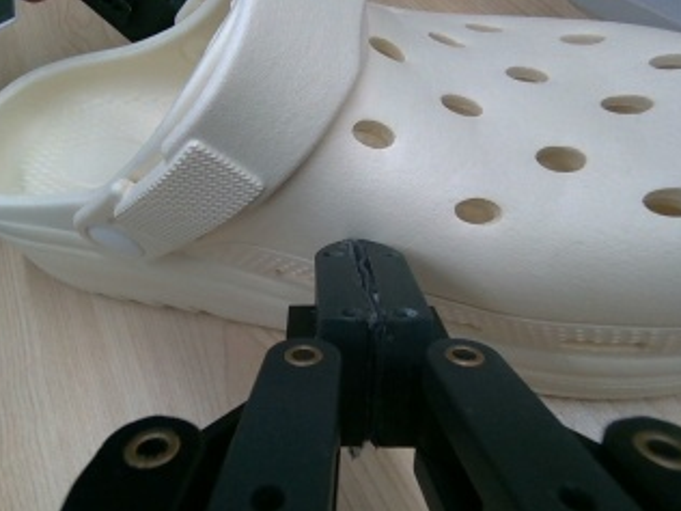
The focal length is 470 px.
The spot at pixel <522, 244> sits 9.2cm from the camera.
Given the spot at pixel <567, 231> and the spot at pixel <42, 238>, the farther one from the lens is the spot at pixel <42, 238>.
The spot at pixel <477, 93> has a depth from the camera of 11.4cm.
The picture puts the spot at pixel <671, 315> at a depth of 10.5cm.
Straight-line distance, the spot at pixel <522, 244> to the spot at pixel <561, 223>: 0.8cm.
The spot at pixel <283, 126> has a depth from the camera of 9.7cm.
